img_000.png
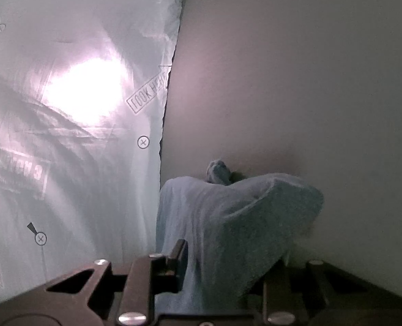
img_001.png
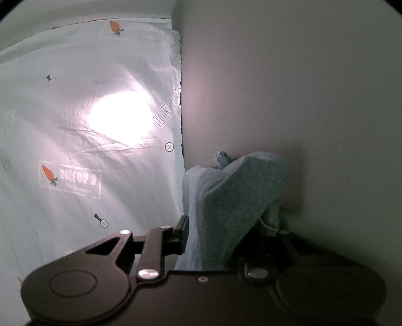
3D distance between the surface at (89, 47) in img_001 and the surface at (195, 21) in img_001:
352mm.
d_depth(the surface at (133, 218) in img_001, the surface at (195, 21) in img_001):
167mm.
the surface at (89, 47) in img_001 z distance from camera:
408mm.
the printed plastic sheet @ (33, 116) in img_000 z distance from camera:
440mm.
